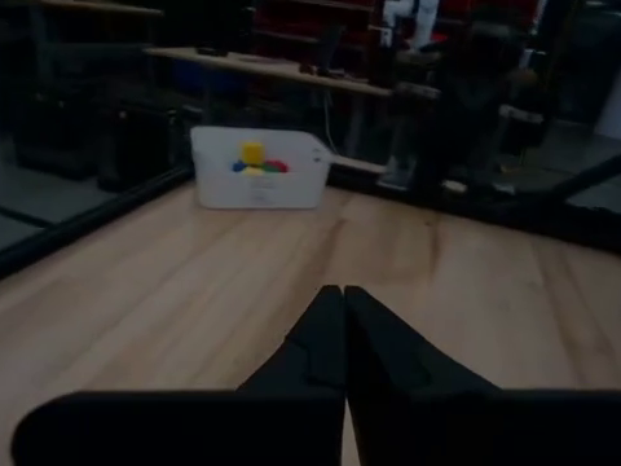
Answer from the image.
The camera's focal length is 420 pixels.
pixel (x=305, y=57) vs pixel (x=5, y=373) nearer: Pixel (x=5, y=373).
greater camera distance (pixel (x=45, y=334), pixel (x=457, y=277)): Pixel (x=457, y=277).
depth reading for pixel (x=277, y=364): 2.6 inches.
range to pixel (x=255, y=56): 129.9 inches.
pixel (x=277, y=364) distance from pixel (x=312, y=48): 149.3 inches.
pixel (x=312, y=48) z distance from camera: 138.6 inches.
